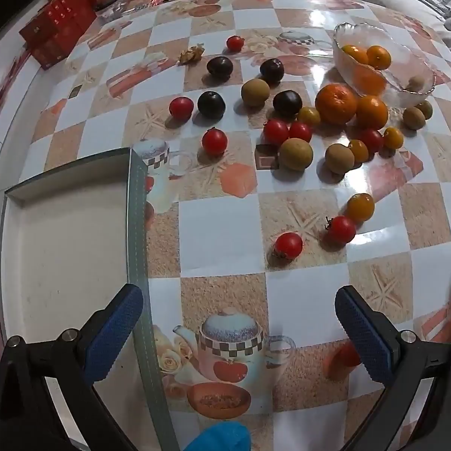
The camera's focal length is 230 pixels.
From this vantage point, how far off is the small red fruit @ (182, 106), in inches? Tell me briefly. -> It's about 7.6 in away.
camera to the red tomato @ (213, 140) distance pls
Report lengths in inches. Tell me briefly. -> 7.2 in or so.
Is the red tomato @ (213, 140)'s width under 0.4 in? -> No
